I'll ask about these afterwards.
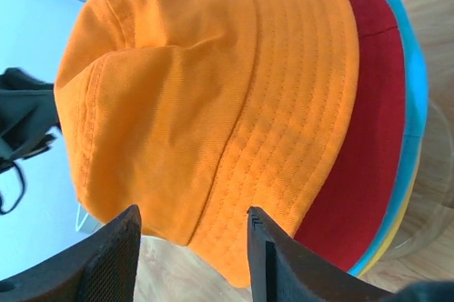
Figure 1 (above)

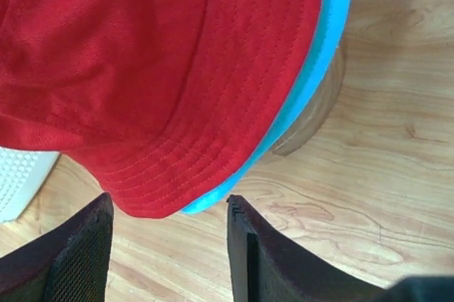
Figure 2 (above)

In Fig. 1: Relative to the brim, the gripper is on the left.
